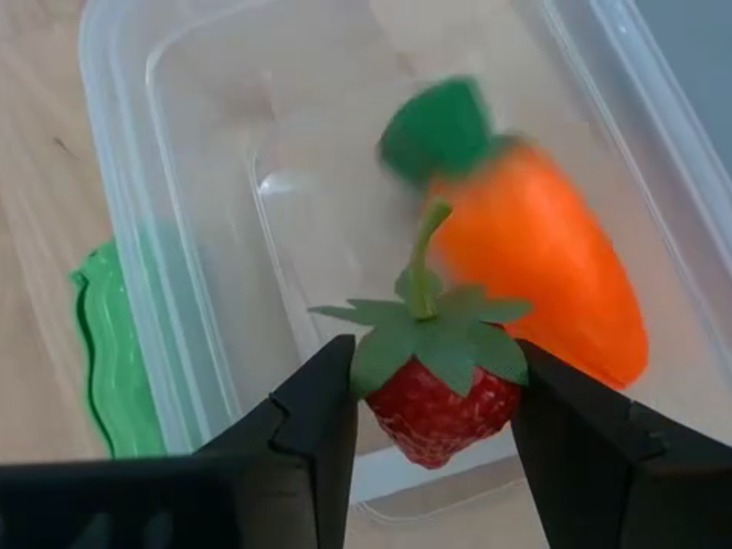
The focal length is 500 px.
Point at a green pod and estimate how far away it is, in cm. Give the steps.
Pixel: (112, 359)
Endpoints: (84, 360), (139, 346)
Apparent size = √((139 − 84)² + (360 − 346)²) = 57 px
True size ≈ 1.5 cm
Depth = focal length × true size ÷ apparent size = 500 × 1.5 ÷ 57 = 13.2 cm
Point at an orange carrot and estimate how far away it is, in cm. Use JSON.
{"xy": [546, 267], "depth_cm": 12.5}
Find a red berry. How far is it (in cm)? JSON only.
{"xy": [430, 400], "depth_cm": 9.1}
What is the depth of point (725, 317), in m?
0.15
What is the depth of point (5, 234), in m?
0.16
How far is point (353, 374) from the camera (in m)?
0.09
